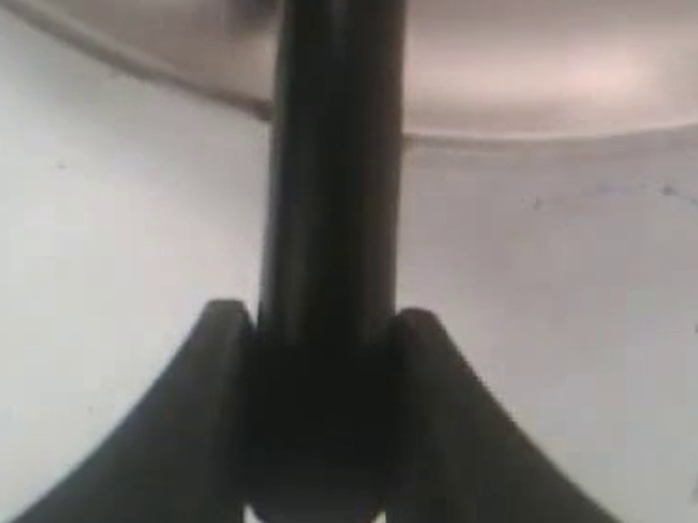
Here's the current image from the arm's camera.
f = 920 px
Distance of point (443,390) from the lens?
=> Approximately 0.100m.
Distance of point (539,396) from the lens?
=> Approximately 0.169m.
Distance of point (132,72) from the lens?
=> Approximately 0.142m.
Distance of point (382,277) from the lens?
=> Approximately 0.115m.
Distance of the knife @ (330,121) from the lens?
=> Approximately 0.113m.
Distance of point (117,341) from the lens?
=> Approximately 0.161m.
